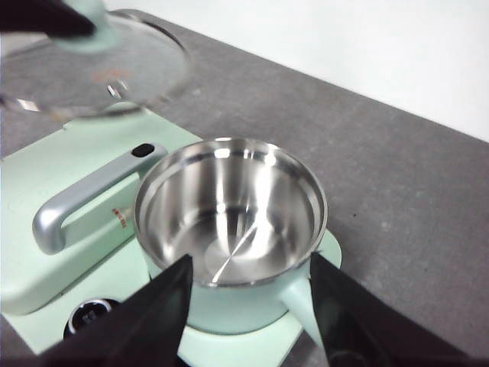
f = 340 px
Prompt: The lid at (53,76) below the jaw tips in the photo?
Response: no

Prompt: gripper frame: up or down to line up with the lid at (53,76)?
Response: up

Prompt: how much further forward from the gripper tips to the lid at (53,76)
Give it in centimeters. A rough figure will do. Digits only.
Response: 19

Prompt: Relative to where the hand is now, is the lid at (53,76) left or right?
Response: left

